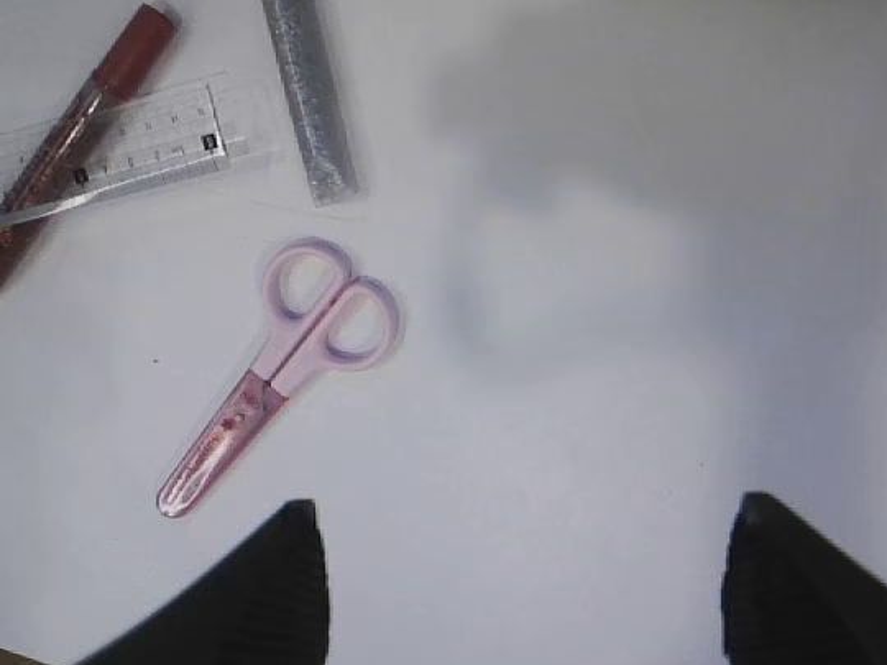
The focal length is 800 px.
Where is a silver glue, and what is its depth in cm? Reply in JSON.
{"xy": [307, 94], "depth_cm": 28.1}
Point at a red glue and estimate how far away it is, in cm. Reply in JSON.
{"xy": [82, 120], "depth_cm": 28.8}
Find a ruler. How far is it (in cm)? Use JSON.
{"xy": [115, 151], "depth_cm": 28.8}
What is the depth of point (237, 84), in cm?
29.3
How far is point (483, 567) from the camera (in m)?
0.31
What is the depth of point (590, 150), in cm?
28.4
